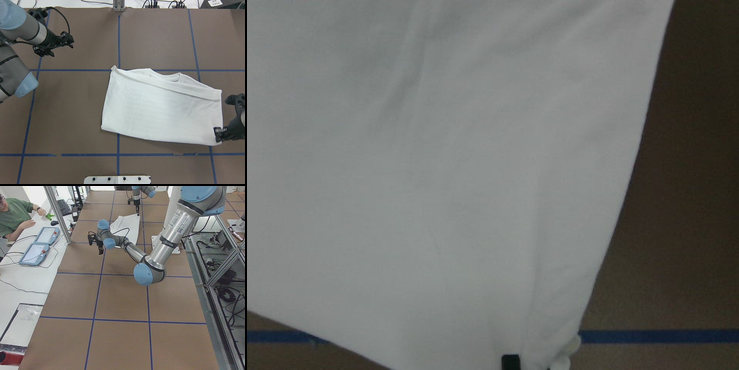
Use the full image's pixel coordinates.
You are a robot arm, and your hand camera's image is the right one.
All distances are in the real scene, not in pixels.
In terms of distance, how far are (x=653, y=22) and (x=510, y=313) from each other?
18.9 centimetres

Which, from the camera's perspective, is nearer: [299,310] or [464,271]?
[464,271]

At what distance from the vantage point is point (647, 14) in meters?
0.20

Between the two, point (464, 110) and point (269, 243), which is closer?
point (464, 110)

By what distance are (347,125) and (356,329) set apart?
0.14 meters

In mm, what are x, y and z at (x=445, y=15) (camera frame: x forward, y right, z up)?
(211, -29, 100)

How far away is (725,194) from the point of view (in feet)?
0.71

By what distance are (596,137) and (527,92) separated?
50 millimetres

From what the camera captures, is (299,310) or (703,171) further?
(299,310)

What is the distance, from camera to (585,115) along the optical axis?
212 mm

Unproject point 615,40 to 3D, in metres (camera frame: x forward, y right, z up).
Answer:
(0.207, 0.071, 0.083)

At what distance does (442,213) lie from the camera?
23.2cm

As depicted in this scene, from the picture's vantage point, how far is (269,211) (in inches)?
9.70

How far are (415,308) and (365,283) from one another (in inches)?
1.55

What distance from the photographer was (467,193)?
0.23 metres

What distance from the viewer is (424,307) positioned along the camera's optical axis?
0.803ft

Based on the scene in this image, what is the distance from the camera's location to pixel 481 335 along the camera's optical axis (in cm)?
22.8
